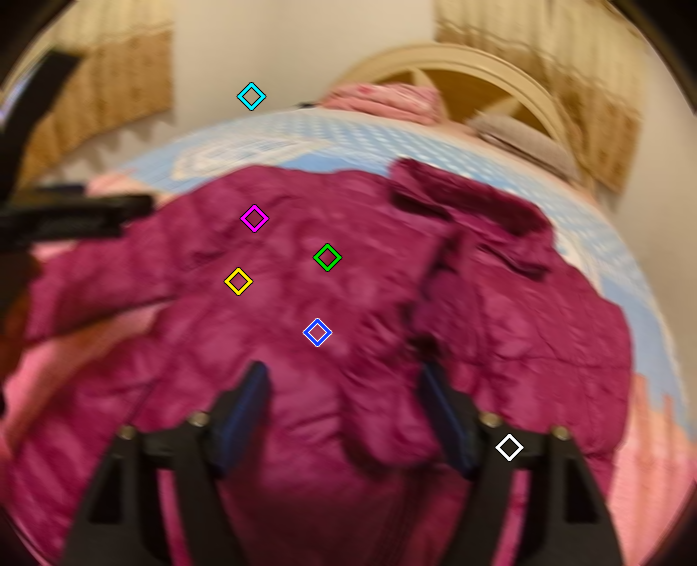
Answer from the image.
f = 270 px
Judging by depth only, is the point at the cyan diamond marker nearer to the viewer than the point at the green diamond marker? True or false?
false
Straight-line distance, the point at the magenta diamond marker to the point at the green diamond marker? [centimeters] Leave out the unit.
8.4
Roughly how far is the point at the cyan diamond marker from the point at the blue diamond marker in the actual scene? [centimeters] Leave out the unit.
217.4
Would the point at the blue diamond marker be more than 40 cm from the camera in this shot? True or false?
false
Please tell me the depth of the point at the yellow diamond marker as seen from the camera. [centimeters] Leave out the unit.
16.7
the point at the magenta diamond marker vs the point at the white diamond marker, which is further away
point at the magenta diamond marker
